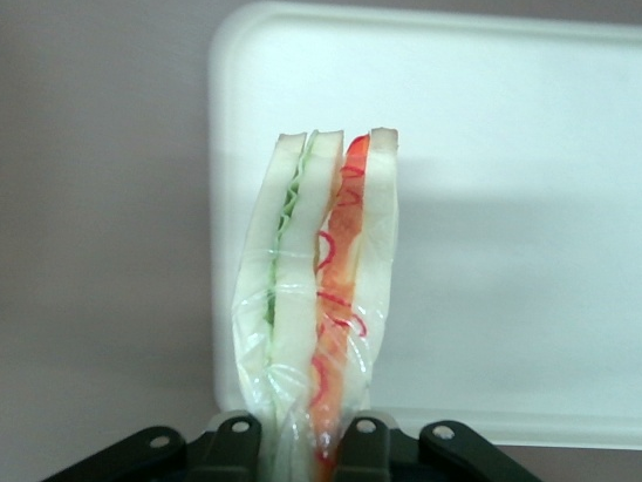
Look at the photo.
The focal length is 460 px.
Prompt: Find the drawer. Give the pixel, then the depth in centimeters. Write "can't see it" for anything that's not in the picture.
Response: can't see it

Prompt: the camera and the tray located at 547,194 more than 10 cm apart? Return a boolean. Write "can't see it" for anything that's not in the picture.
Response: True

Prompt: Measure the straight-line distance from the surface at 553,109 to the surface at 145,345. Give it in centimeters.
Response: 29.6 cm

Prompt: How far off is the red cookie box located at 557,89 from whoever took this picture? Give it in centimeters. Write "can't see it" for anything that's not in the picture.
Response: can't see it

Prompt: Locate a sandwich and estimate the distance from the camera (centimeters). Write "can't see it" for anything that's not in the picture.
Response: 320,299, 12.4 cm

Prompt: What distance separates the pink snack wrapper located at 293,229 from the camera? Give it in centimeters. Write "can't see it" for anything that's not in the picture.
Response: can't see it

